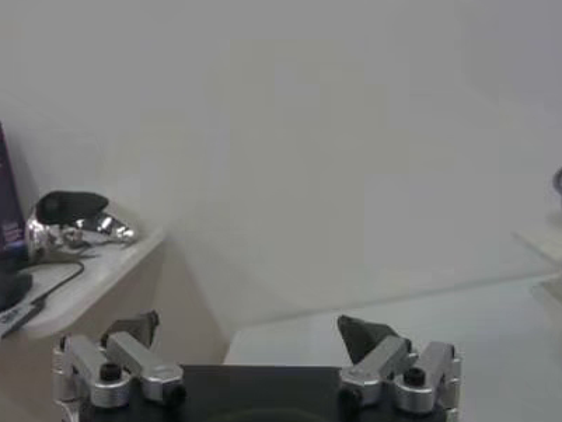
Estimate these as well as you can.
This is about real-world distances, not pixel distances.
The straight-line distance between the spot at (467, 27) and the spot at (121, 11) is 21.2 inches.
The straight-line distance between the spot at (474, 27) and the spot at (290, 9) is 10.4 inches.
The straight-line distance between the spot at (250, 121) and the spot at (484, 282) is 17.7 inches.
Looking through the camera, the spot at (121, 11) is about 29.5 inches away.
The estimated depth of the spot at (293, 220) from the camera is 30.7 inches.
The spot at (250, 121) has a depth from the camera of 29.8 inches.
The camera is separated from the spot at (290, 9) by 28.2 inches.
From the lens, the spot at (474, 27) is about 27.2 inches away.
